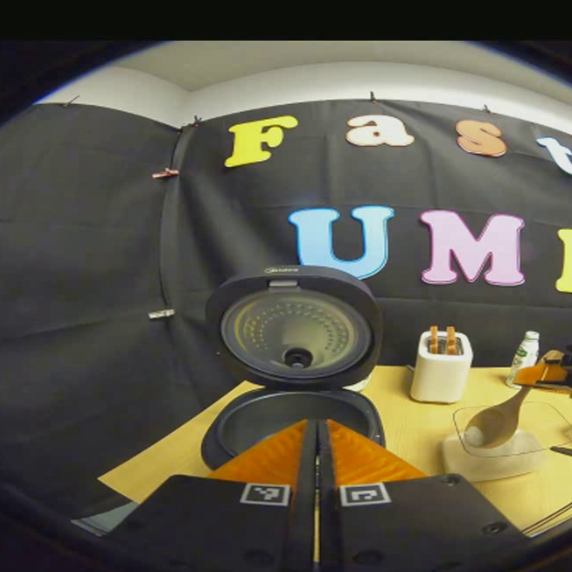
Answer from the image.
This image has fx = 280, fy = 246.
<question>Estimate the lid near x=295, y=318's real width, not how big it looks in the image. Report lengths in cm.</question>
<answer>24.3cm.</answer>
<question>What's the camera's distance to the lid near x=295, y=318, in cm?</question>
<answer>39.1cm.</answer>
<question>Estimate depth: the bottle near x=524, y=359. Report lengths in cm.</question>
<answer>58.6cm.</answer>
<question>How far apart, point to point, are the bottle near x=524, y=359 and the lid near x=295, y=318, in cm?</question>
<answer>63.5cm.</answer>
